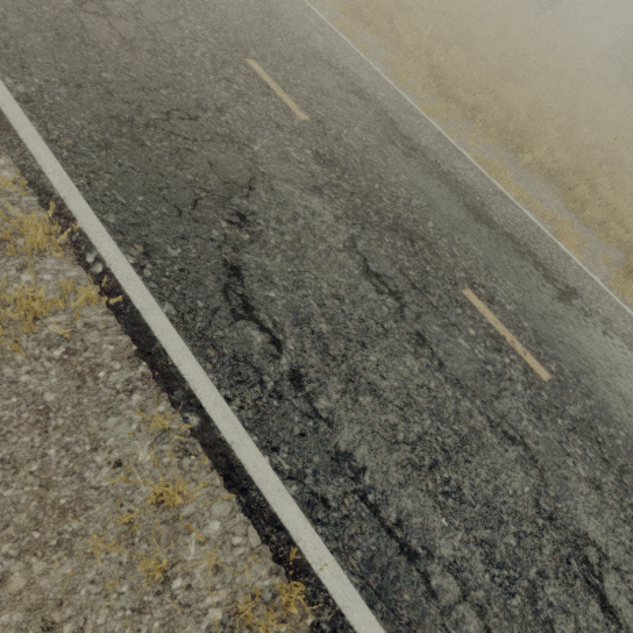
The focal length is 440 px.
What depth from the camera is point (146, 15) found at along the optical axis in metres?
6.93

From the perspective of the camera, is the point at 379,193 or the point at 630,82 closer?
the point at 379,193

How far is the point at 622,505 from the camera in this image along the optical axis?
425cm

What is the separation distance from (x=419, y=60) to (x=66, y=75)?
917 centimetres

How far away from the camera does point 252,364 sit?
12.5 feet

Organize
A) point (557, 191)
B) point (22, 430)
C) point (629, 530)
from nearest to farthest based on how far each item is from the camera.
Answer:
point (22, 430) → point (629, 530) → point (557, 191)

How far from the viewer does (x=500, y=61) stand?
14.3 metres

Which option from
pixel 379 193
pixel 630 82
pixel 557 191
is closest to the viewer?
pixel 379 193

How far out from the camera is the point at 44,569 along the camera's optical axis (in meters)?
2.54

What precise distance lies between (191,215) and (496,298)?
3.94 meters

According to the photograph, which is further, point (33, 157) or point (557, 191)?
point (557, 191)

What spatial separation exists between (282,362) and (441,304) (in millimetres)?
2329

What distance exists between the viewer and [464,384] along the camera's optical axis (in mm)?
4534

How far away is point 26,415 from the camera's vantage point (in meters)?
3.07

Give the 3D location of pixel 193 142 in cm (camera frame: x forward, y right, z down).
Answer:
(547, -143, -202)

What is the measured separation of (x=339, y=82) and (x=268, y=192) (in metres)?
4.11

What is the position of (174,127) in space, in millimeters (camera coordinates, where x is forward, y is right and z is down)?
(5516, -1665, -2201)

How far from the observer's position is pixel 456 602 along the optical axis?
3.08m

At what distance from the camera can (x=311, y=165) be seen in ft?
20.0

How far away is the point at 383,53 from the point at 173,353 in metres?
10.1

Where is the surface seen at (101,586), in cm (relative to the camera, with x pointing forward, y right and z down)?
(258, -133, 168)

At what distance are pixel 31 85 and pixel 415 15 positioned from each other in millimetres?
12379

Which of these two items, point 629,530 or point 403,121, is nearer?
point 629,530
